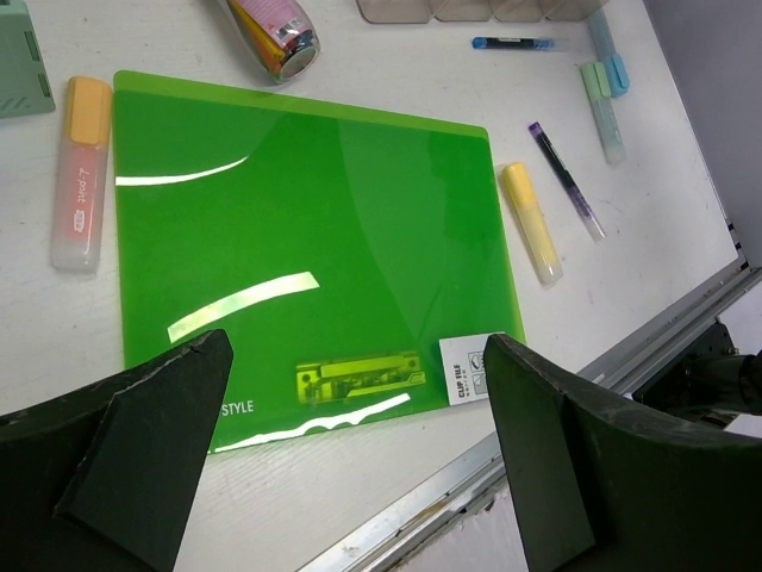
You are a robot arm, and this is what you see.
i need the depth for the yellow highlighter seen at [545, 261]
44.0 cm
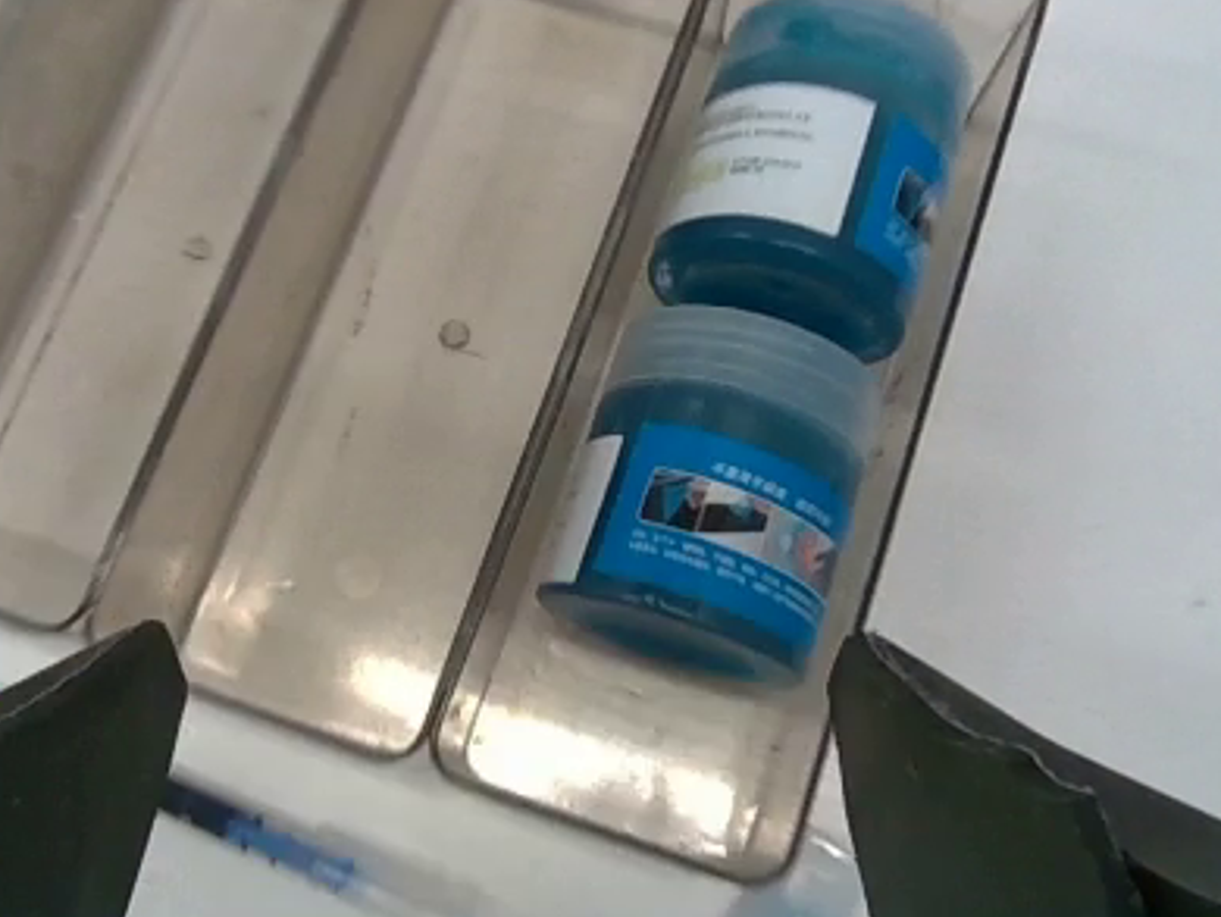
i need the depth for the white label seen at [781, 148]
27.9 cm
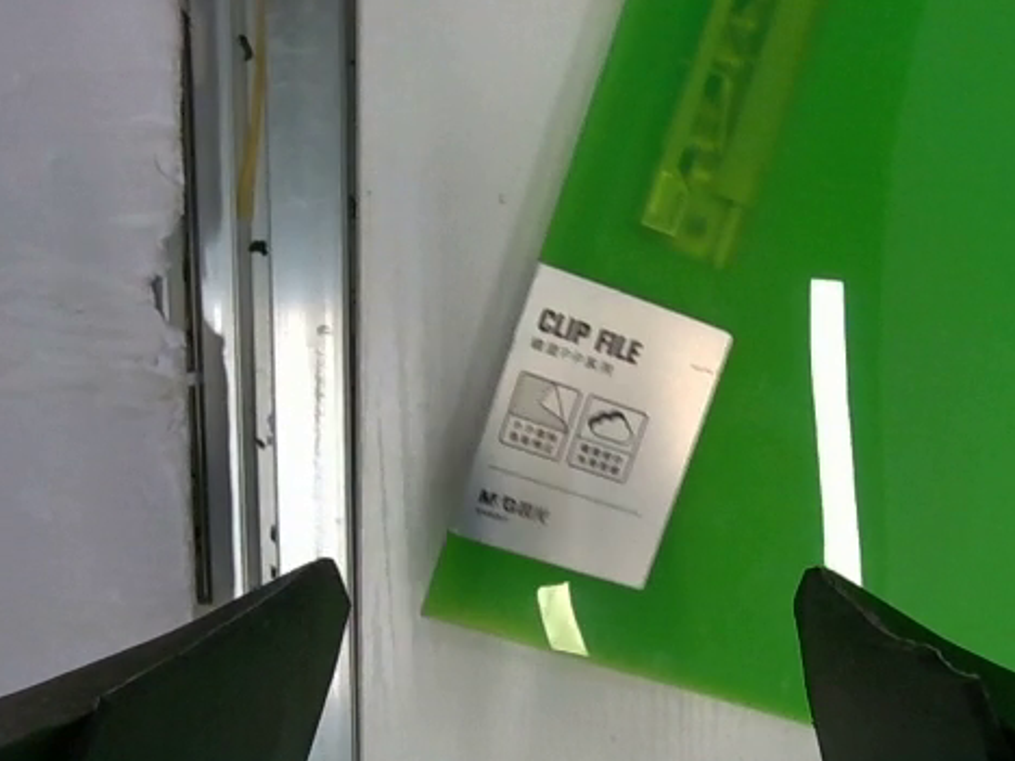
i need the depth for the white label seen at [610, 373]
21.3 cm
